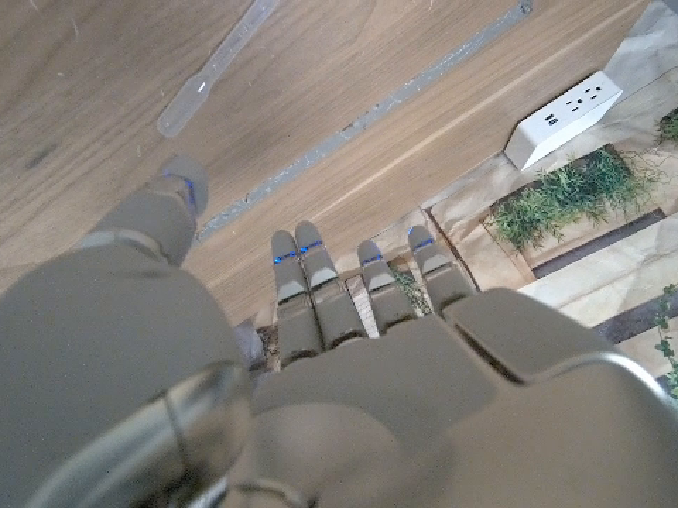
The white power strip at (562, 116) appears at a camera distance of 0.453 metres.
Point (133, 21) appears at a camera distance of 0.154 metres.
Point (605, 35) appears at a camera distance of 0.394 metres.
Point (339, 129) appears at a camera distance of 0.286 metres.
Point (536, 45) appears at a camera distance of 0.336 metres.
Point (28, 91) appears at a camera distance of 0.155 metres.
